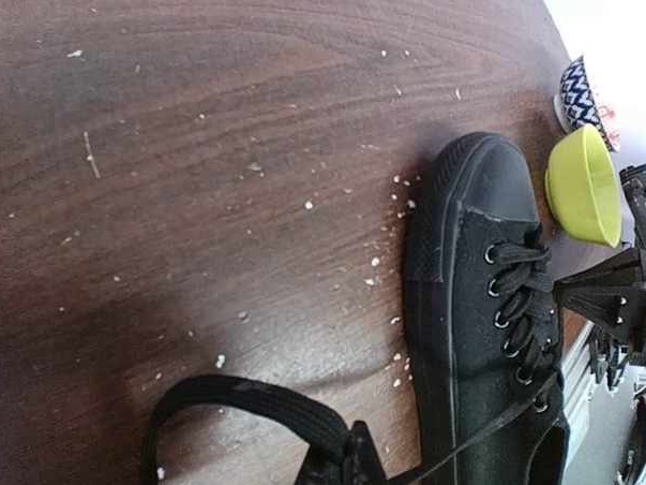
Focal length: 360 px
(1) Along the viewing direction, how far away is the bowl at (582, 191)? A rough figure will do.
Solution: 23 cm.
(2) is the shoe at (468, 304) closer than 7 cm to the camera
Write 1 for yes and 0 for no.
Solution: 0
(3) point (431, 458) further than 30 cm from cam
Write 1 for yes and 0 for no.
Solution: 0
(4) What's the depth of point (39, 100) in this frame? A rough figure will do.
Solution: 10 cm.
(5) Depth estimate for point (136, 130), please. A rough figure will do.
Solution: 12 cm.
